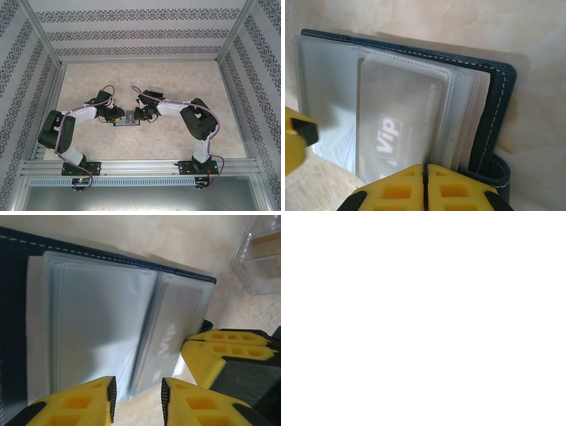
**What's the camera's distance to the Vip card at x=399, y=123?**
3.6 in

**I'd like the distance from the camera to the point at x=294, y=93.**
7.0 in

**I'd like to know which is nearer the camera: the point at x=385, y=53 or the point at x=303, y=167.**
the point at x=385, y=53

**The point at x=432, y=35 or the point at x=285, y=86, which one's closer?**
the point at x=432, y=35

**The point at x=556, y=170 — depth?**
2.7 in

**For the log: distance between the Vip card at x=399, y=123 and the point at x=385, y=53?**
1.4 in

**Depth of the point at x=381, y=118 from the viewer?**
3.9 in

